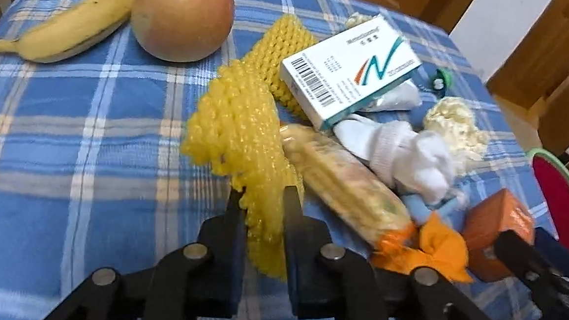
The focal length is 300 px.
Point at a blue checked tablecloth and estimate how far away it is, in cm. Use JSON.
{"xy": [75, 165], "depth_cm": 13.9}
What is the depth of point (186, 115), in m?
0.181
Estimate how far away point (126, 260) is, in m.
0.120
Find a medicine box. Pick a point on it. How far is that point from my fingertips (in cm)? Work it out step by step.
Where the fingertips would meet: pixel (267, 195), depth ≈ 13.1 cm
Medicine box: pixel (351, 72), depth ≈ 18.8 cm
Ahead = object depth - fingertip depth = 18.8 - 13.1 = 5.7 cm
Right of the fingertips ≈ 5.3 cm
Down from the fingertips ≈ -6.4 cm
Total distance = sqrt(ahead^2 + right^2 + down^2) = sqrt(5.7^2 + 5.3^2 + (-6.4)^2) = 10.1 cm
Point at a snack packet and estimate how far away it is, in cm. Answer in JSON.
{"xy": [346, 185], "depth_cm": 14.8}
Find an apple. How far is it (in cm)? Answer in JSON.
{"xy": [184, 13], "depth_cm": 16.6}
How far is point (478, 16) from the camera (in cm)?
106.5
